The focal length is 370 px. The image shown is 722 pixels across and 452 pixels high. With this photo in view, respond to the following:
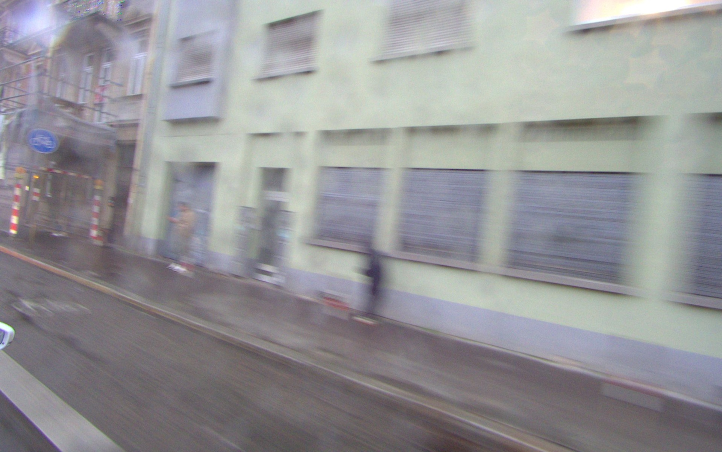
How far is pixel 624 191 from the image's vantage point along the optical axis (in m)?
5.41

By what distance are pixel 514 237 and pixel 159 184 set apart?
33.3 ft

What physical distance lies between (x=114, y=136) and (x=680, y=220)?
14.8 m

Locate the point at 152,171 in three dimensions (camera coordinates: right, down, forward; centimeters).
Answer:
(-653, -191, 1150)

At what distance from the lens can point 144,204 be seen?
38.1ft

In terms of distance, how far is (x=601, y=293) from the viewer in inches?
208

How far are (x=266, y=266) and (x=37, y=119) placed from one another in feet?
21.7

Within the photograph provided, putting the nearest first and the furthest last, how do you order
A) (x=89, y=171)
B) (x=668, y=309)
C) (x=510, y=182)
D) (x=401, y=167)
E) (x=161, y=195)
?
(x=668, y=309) → (x=510, y=182) → (x=401, y=167) → (x=161, y=195) → (x=89, y=171)

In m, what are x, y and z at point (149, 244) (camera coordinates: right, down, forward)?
(-6.48, 0.25, 11.27)

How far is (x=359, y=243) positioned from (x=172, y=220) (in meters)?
5.06

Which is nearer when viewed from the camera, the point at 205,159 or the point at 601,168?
the point at 601,168

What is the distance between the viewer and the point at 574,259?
5690 mm

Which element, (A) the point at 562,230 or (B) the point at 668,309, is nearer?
(B) the point at 668,309

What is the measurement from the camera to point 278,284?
8.55 m

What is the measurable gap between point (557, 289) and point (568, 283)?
0.18 metres

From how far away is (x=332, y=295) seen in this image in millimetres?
7669

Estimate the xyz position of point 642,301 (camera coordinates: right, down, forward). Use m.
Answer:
(3.83, 0.86, 5.07)

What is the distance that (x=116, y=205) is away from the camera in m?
13.1

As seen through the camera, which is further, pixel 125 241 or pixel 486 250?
pixel 125 241

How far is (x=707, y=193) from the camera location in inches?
195

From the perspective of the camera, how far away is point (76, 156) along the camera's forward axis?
40.0 feet

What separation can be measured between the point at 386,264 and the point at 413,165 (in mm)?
1994

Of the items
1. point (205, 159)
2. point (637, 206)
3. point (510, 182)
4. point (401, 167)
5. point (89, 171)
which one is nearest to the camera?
point (637, 206)
